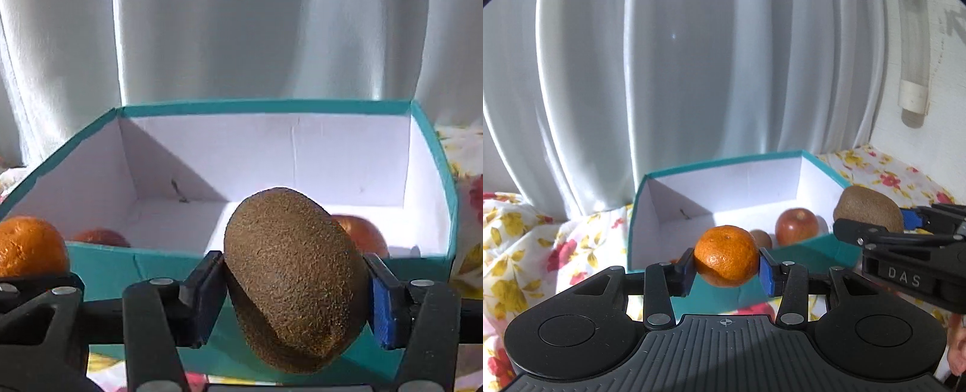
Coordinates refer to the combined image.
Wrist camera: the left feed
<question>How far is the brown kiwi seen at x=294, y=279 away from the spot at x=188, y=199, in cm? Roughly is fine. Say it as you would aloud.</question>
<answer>Thirty-five centimetres.</answer>
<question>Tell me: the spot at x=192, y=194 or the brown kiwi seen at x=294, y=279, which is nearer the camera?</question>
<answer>The brown kiwi seen at x=294, y=279.</answer>
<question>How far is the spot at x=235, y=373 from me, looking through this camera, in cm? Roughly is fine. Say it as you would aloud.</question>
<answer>Twenty-six centimetres.</answer>
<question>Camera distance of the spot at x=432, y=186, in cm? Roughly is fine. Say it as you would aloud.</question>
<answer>Twenty-eight centimetres.</answer>
